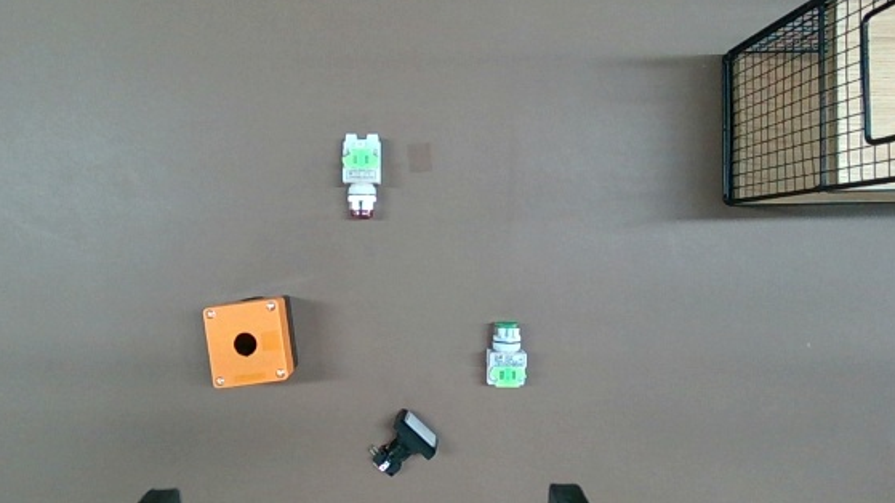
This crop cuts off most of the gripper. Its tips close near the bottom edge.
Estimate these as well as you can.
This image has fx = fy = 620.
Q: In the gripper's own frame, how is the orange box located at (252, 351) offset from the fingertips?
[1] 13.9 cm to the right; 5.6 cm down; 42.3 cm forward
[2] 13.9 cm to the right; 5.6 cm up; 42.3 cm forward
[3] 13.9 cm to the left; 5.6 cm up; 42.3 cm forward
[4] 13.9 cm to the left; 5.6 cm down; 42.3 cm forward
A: [4]
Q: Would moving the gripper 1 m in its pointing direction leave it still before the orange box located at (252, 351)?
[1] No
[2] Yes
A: [1]
